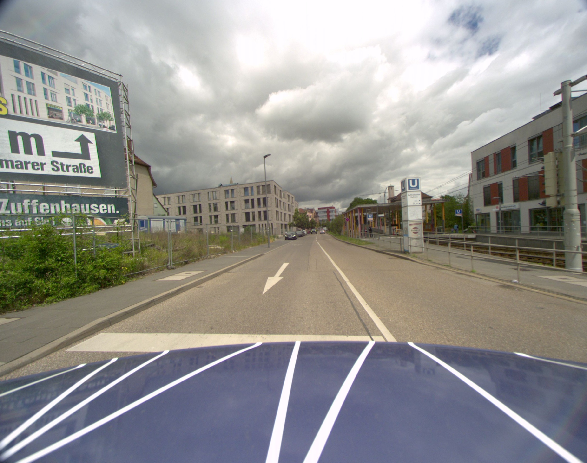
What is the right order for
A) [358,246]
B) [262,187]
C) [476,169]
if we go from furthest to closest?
[262,187]
[476,169]
[358,246]

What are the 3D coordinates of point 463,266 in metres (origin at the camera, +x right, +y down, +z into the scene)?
(6.93, 1.43, 8.82)

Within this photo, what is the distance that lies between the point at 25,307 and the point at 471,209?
61.9 metres

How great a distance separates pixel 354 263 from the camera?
10.8 m

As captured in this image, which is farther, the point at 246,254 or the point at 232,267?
the point at 246,254

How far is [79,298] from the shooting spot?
5.41 metres

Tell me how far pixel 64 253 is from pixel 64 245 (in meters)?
0.38

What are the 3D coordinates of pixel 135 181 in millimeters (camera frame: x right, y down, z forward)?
(-6428, -2023, 9084)

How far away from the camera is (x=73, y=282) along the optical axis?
5452mm

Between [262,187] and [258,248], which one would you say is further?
[262,187]

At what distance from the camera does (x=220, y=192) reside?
6099 cm

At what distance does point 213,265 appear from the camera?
10449mm

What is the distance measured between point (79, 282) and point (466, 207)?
205 feet

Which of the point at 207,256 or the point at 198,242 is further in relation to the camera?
the point at 198,242

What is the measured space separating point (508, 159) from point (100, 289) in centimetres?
3935

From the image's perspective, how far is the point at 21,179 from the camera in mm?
6630

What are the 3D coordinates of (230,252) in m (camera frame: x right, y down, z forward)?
(-4.36, 1.44, 15.33)

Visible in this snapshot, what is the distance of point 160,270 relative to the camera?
8382 mm

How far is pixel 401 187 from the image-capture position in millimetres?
11926

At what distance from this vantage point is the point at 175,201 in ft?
216

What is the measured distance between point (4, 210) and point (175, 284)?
200 inches

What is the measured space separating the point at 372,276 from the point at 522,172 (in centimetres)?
3050

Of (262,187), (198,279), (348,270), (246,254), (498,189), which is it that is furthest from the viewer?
(262,187)
